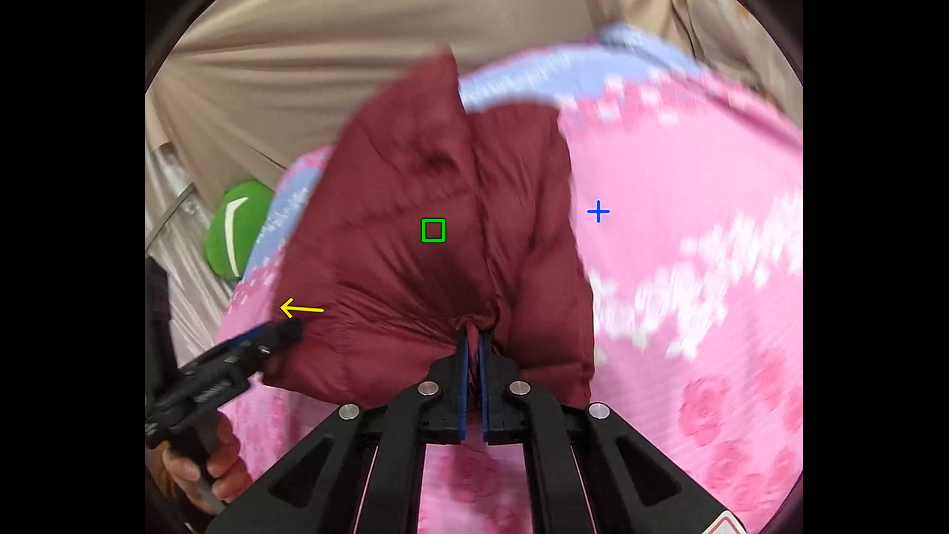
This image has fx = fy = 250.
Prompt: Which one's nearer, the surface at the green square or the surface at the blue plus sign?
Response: the surface at the green square

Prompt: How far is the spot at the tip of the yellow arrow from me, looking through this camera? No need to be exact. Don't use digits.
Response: one hundred fifty-four millimetres

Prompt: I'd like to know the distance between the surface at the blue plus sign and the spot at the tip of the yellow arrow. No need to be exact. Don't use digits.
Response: two hundred fifty-three millimetres

